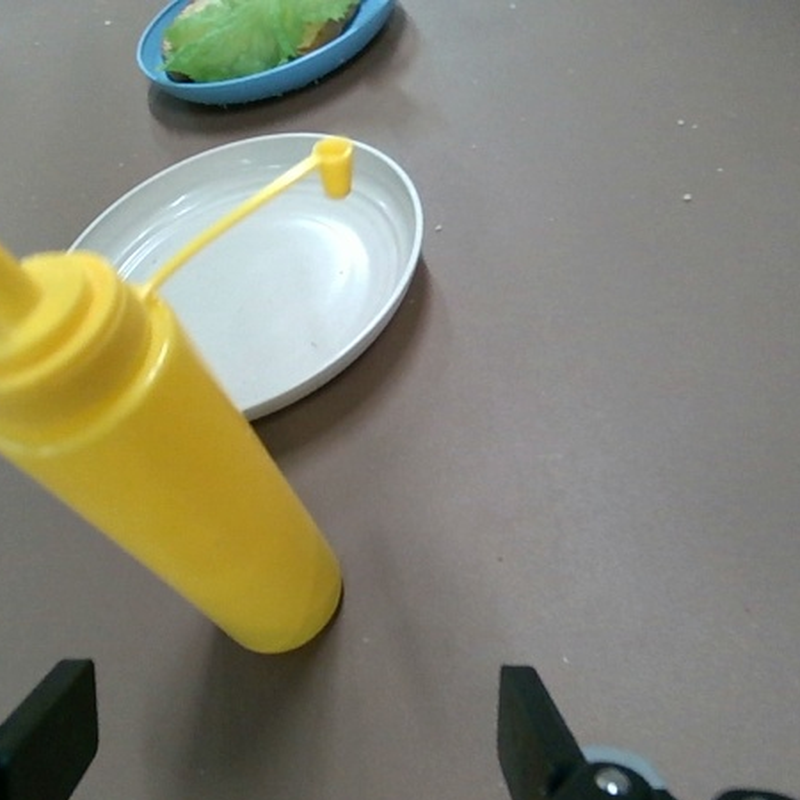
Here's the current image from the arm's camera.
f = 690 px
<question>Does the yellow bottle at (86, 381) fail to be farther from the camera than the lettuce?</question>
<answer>yes</answer>
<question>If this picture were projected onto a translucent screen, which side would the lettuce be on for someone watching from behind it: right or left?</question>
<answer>right</answer>
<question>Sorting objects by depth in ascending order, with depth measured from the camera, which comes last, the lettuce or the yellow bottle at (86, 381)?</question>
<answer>the lettuce</answer>
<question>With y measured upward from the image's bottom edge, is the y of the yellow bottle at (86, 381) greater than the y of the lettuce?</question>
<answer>no</answer>
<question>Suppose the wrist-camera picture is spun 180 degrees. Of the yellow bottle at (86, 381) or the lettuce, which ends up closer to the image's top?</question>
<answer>the yellow bottle</answer>
